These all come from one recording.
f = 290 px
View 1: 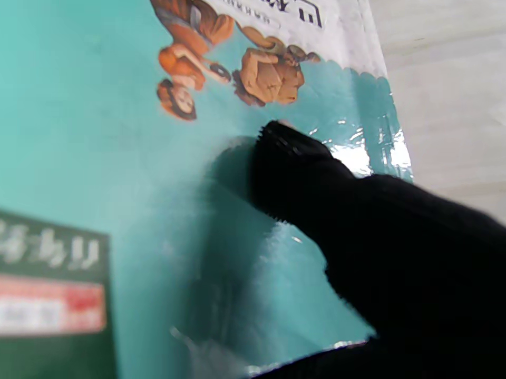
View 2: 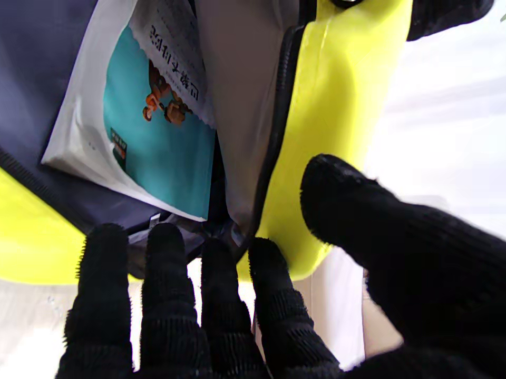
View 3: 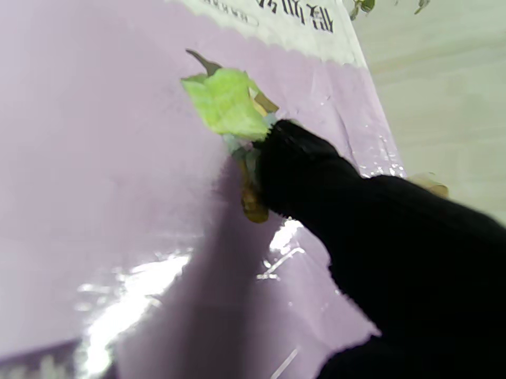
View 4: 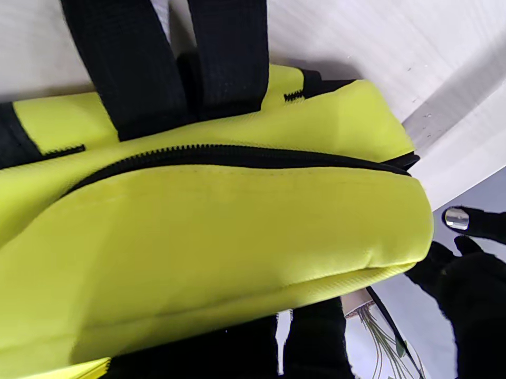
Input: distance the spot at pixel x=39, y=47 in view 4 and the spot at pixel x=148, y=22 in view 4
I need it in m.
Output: 0.036m
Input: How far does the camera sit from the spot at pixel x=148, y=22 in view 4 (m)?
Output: 0.078m
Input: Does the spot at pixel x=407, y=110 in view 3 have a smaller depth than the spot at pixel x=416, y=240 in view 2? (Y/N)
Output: N
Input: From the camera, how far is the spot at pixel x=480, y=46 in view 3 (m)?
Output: 0.574m
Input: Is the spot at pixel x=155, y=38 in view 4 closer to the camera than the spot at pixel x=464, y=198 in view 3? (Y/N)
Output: Y
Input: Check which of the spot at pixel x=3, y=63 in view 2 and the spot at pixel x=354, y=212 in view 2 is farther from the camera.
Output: The spot at pixel x=3, y=63 in view 2
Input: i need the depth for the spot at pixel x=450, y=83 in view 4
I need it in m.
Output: 0.207m
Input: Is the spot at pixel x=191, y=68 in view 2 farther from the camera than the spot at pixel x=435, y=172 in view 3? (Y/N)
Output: N
